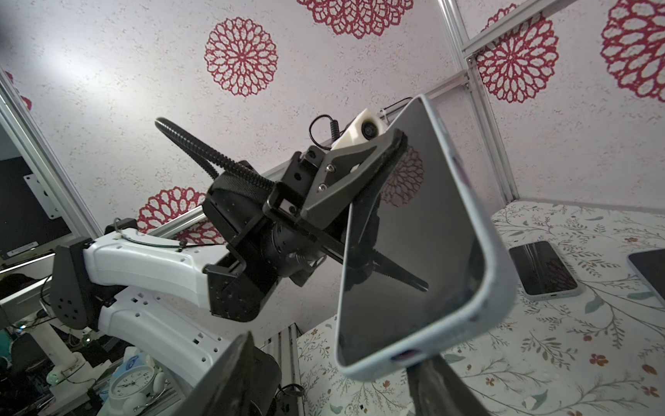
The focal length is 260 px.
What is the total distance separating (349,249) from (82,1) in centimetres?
81.2

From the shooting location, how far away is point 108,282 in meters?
0.35

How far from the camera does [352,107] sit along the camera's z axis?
2.266ft

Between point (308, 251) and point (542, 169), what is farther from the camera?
point (542, 169)

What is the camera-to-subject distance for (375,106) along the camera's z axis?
703mm

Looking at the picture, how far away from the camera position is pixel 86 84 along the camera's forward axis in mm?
567

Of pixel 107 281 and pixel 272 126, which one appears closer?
pixel 107 281

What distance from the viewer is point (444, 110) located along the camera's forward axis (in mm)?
743

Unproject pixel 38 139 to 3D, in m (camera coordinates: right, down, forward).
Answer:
(-0.634, -0.139, 0.552)

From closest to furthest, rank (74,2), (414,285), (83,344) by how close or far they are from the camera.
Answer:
(414,285) → (74,2) → (83,344)

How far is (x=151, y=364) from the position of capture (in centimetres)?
76.1

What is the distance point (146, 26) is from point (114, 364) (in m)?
1.11

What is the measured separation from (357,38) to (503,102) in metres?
0.43

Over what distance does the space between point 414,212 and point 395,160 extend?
2.10 inches

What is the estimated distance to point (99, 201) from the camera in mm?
597

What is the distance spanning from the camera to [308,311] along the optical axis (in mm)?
724

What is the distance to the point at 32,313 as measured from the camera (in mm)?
663

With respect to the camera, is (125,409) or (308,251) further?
(125,409)

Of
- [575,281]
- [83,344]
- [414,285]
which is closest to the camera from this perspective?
[414,285]

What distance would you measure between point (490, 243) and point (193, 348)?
1.365ft

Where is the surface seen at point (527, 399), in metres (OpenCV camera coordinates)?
(0.235, 0.215, 0.318)

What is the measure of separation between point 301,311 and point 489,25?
0.84m

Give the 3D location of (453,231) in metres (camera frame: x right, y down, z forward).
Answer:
(0.038, 0.007, 0.082)
